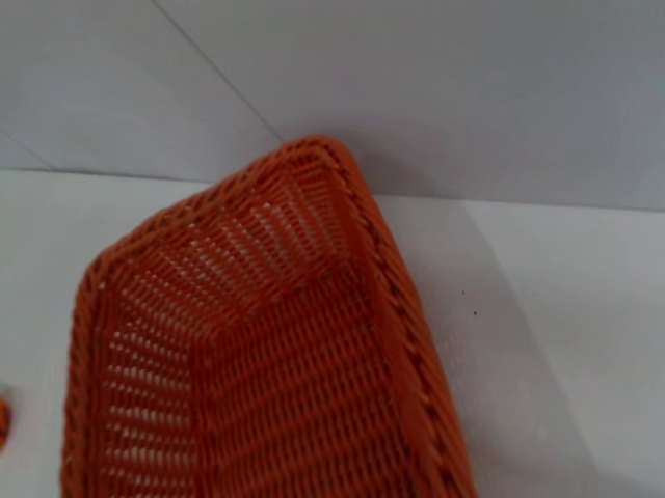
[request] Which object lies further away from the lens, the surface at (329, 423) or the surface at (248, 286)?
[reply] the surface at (248, 286)
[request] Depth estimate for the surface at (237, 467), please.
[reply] 41.4 cm
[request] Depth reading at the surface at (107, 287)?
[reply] 42.6 cm
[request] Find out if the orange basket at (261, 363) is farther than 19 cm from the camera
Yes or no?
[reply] yes
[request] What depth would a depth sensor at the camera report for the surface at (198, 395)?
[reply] 45.4 cm
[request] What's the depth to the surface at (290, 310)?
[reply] 46.1 cm
